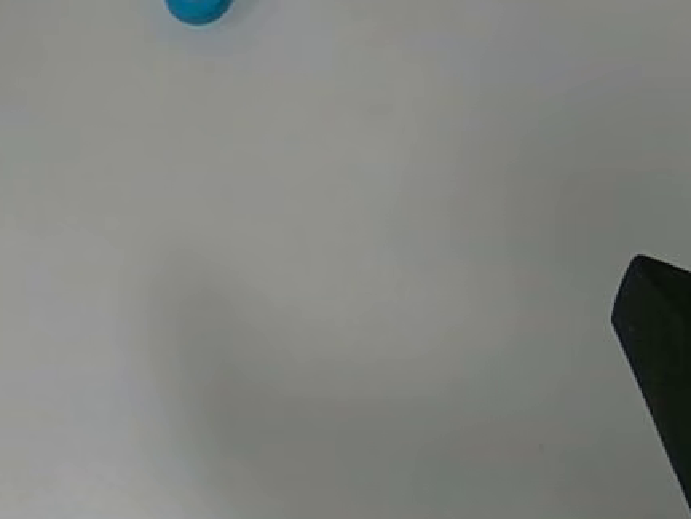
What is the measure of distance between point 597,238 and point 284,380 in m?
0.08

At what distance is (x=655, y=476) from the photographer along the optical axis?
9.55 inches

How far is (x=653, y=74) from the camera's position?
26.7 cm

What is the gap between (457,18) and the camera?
0.884 feet

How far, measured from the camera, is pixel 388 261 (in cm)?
25.4

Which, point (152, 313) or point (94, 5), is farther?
point (94, 5)

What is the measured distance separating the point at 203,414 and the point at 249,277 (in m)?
0.04

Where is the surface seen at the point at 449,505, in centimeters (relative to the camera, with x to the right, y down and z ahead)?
(2.2, 5.6, 23.9)

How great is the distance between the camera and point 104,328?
247 mm

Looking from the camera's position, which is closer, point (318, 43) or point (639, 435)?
point (639, 435)

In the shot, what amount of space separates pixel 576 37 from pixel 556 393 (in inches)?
3.40

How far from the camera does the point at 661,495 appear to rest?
242mm

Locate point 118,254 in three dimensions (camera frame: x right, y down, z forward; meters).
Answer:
(-0.056, -0.001, 0.252)

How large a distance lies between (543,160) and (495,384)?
55 millimetres

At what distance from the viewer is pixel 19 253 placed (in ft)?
0.82

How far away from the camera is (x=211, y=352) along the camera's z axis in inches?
9.71

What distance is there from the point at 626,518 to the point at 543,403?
30mm

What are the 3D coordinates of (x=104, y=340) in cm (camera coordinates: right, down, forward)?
(-5.8, 2.0, 24.7)

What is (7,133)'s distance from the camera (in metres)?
0.26
